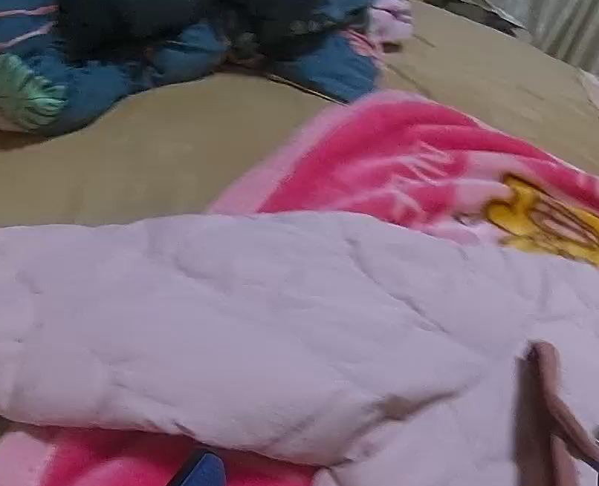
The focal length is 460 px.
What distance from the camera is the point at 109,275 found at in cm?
26.7

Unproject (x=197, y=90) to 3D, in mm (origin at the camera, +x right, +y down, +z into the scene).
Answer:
(-145, -207, 590)

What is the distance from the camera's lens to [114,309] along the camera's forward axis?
0.768 ft

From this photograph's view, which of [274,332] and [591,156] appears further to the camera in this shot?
[591,156]

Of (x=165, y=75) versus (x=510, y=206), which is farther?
(x=165, y=75)

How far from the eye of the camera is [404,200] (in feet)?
1.32

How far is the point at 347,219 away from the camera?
31.6 cm

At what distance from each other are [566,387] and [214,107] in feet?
1.64

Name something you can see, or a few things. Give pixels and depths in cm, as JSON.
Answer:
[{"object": "bed", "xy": [60, 183], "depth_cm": 41.6}]

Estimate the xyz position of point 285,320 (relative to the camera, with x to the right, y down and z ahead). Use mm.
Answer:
(-8, 40, 239)

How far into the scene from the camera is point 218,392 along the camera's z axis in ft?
0.65

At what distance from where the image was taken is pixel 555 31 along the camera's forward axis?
6.674 feet

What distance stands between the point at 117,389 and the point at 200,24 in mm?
554

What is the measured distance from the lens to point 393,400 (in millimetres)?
213

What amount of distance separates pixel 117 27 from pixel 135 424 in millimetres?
537

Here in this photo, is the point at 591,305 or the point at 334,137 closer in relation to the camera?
the point at 591,305

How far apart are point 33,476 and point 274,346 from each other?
15.0 cm

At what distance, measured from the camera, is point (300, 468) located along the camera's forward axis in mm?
220
